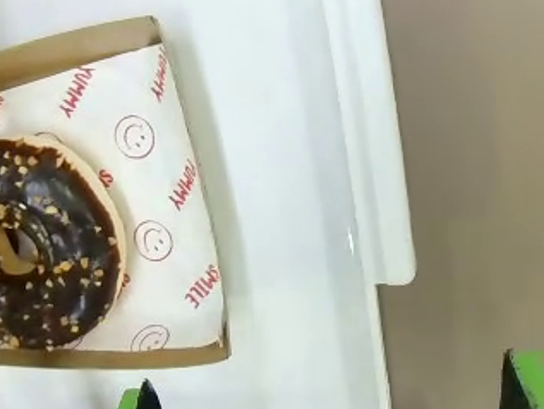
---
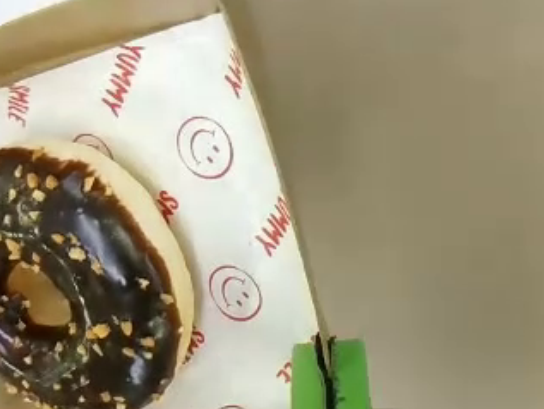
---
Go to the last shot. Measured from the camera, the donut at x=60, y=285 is seventeen centimetres away.
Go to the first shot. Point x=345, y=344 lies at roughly twenty-five centimetres from the camera.
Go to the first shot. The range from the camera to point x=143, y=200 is twenty-five centimetres.
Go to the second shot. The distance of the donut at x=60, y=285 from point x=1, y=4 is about twenty-one centimetres.
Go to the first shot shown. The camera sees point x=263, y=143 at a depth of twenty-three centimetres.
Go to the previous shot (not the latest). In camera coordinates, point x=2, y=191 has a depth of twenty-three centimetres.
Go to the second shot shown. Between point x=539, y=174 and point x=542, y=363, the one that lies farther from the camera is point x=542, y=363.
